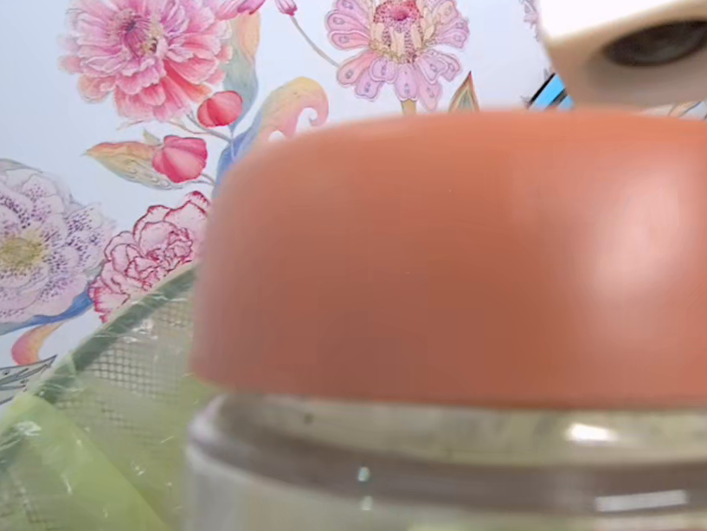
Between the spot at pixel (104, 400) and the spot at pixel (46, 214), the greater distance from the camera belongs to the spot at pixel (46, 214).
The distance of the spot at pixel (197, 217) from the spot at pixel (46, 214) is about 109 mm.
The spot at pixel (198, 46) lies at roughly 561 mm from the camera.
